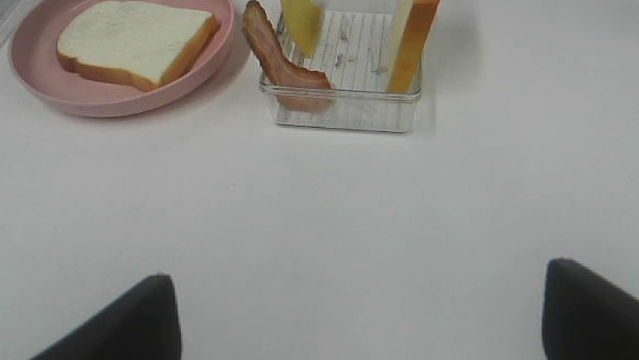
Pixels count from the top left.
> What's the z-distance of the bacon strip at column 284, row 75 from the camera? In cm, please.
46.0
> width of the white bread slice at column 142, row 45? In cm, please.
13.3
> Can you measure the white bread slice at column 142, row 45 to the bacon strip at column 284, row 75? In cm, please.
15.5
